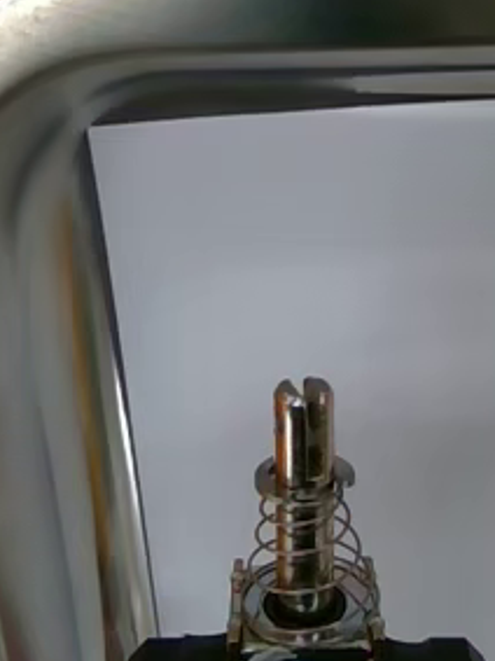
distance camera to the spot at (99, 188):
136 mm.
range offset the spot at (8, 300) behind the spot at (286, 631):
28 mm.
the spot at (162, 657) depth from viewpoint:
100 mm.
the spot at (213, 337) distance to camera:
146 mm.
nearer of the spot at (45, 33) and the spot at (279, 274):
The spot at (45, 33).
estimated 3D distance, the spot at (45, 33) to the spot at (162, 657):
68 mm.
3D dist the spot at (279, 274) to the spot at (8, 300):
40 mm.
